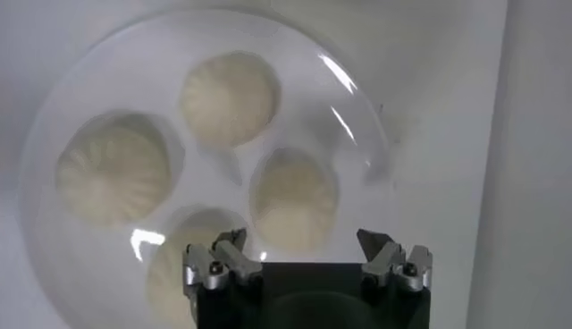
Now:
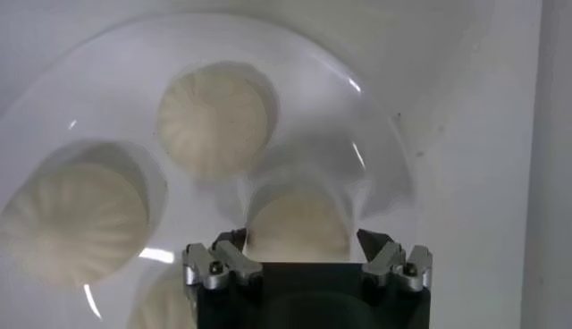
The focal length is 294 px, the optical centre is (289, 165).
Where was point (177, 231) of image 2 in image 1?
[192, 189]
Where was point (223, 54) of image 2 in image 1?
[237, 45]
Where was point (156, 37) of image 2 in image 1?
[183, 28]
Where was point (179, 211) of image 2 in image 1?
[194, 173]
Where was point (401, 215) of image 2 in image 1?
[379, 188]
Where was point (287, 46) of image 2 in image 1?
[290, 41]
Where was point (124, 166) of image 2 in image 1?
[151, 133]
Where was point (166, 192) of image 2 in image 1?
[184, 157]
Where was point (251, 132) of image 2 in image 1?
[257, 111]
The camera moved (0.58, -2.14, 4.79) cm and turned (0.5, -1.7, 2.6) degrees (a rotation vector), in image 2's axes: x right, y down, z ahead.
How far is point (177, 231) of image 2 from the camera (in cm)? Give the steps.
Match in image 1: (192, 189)
Lens distortion: small
Without the rotation = (192, 189) rotated by (-0.5, 1.7, -2.6) degrees = (203, 195)
Disparity in y = 195 - 231 = -36 px
Pixels from centre = 195 - 165 = 30 px
Depth = (focal length × move down - pixels from centre × move ahead) / disparity = (294 × (-2.14) - 30 × 4.79) / (-36) = (-629.16 - 143.7) / (-36) = -772.86 / (-36) = 21.5 cm
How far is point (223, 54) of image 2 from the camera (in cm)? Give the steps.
Match in image 1: (237, 45)
Lens distortion: small
Without the rotation = (237, 45) rotated by (-0.5, 1.7, -2.6) degrees = (241, 51)
Disparity in x = 241 - 223 = 18 px
Pixels from centre = 241 - 289 = -48 px
Depth = (focal length × move right - pixels from centre × move ahead) / disparity = (294 × 0.58 - (-48) × 4.79) / 18 = (170.52 - (-229.92)) / 18 = 400.44 / 18 = 22.2 cm
